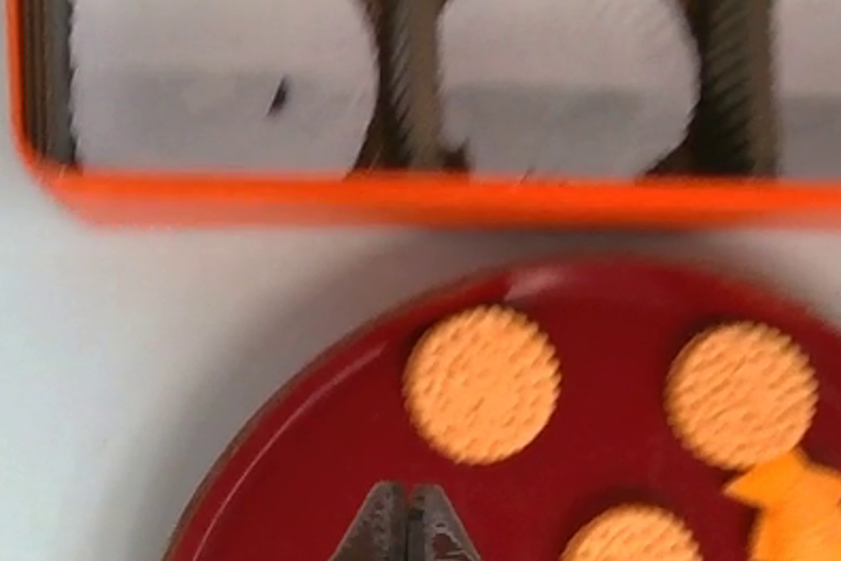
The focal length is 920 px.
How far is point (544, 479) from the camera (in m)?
0.301
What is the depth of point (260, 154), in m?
0.282
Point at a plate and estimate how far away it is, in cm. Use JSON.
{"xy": [330, 443], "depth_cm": 28.7}
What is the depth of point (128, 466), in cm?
28.2
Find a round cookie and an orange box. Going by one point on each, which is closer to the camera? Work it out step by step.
Round cookie: pixel (478, 379), depth: about 28.8 cm
Orange box: pixel (117, 198), depth: about 23.7 cm
Comparison: 23.7 < 28.8
Closer to the camera: orange box
